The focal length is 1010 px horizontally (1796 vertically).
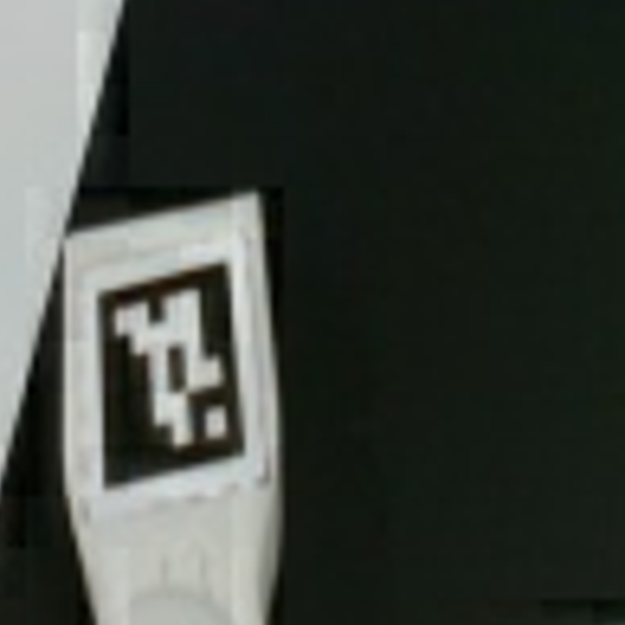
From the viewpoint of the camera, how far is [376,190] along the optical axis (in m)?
0.17

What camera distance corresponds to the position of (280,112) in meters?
0.18

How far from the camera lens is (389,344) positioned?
16.2cm

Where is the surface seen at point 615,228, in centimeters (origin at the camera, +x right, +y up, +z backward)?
(4.8, 0.8, -17.0)

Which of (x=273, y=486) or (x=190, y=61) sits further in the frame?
(x=190, y=61)

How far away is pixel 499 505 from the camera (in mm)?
152

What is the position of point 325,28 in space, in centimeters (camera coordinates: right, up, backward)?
(0.2, 2.9, -18.8)

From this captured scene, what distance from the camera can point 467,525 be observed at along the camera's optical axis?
15.1cm

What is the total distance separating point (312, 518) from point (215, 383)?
1.9 centimetres

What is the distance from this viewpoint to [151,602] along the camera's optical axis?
10.1cm

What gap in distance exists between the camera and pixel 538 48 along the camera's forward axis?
185 millimetres

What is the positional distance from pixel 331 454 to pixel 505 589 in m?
0.03

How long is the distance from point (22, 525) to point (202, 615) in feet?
0.20

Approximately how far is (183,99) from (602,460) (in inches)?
3.06

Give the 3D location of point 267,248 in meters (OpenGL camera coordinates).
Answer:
(-0.007, 0.006, -0.169)

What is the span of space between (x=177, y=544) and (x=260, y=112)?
0.192ft

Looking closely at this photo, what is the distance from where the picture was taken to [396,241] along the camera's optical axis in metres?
0.17

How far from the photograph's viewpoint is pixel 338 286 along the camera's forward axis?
167mm

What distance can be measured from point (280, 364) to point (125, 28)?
0.175 feet

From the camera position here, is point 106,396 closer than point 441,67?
Yes

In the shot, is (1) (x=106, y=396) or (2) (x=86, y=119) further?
(2) (x=86, y=119)
